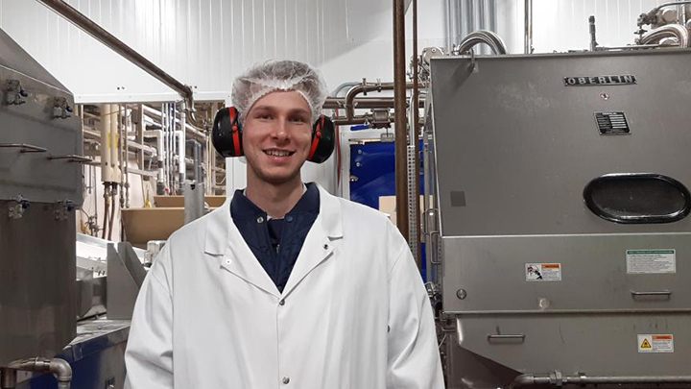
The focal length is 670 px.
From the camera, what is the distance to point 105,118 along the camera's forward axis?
4664 mm

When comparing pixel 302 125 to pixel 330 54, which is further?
pixel 330 54

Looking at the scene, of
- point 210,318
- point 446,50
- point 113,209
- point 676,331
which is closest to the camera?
point 210,318

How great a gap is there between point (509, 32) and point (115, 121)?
9.09 feet

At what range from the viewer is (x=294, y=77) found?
131 cm

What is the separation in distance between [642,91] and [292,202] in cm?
107

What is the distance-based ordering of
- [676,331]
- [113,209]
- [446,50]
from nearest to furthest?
[676,331] → [446,50] → [113,209]

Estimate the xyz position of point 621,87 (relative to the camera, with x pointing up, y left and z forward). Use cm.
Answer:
(28, -74, 181)

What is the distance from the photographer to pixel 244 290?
118 cm

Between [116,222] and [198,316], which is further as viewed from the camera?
[116,222]

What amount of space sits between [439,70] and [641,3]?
107 inches

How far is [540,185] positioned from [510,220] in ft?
0.42

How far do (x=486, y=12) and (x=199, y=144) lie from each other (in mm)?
3801

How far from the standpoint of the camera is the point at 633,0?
3.94 m

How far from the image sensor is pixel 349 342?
119cm

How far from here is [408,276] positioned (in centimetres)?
125

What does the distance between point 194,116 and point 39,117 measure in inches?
78.6

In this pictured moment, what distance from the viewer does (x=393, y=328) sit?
1.23 metres

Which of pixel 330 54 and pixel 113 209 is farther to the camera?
pixel 113 209

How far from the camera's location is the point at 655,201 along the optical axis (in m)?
1.66

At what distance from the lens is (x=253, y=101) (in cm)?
128

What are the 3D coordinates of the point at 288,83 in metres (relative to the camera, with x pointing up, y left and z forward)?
(0.21, 0.11, 1.29)

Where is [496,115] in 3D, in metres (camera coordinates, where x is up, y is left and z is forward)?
(0.21, -0.40, 1.77)
